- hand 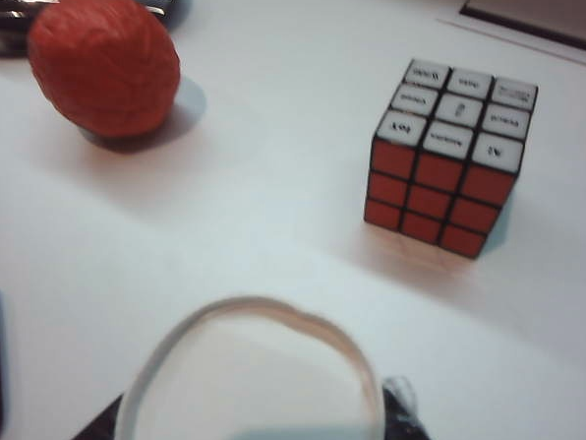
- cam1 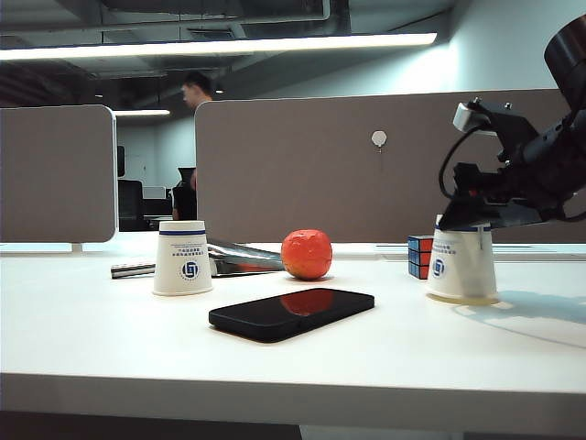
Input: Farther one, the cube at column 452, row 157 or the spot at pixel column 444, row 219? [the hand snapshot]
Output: I'd go with the spot at pixel column 444, row 219.
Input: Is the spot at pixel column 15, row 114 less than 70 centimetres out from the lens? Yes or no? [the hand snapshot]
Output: yes
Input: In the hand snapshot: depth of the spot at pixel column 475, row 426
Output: Close to 16.9 centimetres.
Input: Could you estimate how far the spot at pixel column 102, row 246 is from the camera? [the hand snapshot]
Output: 22.5 centimetres.
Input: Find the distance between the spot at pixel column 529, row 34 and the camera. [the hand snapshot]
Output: Estimated at 31.5 centimetres.
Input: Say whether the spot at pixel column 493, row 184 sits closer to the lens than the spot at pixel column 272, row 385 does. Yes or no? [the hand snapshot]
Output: no
